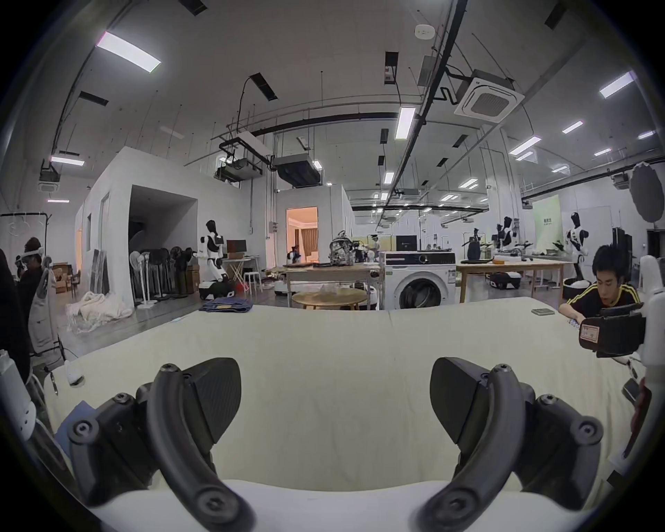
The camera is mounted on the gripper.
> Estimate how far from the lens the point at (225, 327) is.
Roughly 731 mm
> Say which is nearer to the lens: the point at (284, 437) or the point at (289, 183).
The point at (284, 437)
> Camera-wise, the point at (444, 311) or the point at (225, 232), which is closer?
The point at (444, 311)
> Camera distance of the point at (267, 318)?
Roughly 888 mm
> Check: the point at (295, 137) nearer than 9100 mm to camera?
Yes
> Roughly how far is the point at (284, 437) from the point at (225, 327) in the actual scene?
Roughly 605 mm
